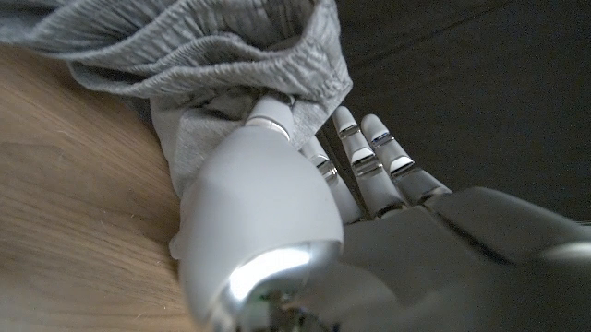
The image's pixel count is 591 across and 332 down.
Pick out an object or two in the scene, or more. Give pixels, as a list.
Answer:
- shorts (231,46)

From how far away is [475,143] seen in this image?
479 millimetres

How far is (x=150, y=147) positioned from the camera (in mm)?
221

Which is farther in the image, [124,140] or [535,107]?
[535,107]

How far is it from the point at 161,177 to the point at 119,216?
2.00 inches

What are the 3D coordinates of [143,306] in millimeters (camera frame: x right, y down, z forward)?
(-148, 116, 198)

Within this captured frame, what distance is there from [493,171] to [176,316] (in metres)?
0.746

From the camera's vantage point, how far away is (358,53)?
0.372 meters

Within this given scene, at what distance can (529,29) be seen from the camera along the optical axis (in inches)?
11.80

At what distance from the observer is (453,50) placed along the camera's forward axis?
1.109 ft

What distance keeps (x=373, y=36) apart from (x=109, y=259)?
44.2cm

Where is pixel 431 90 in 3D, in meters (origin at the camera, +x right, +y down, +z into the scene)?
(0.263, -0.152, 0.398)

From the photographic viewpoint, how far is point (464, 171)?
564mm

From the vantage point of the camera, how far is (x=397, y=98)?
0.422 metres

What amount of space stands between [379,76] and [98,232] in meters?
0.455

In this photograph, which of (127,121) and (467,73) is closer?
(127,121)

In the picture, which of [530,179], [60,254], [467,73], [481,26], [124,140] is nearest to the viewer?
[60,254]

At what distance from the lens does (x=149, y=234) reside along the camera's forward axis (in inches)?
8.21
